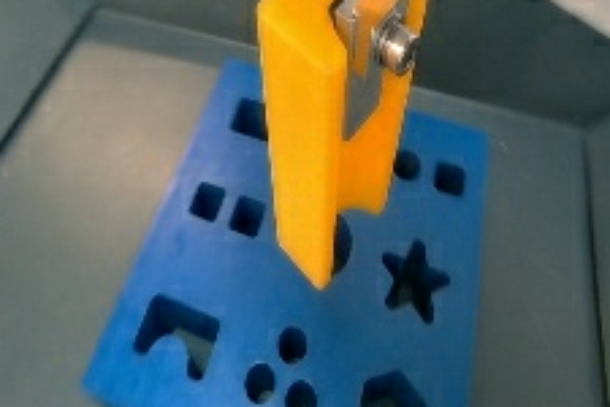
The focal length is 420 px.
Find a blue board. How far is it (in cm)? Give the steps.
Position in the image: (348, 402)
Edges: (148, 239), (472, 348)
Size in the image = √((472 − 148)² + (348 − 239)²) = 342 px
Real size ≈ 22.5 cm
Distance = focal length × real size / size in the image = 420 × 22.5 / 342 = 27.6 cm
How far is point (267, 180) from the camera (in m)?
0.323
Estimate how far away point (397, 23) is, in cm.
11.0
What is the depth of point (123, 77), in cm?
44.6
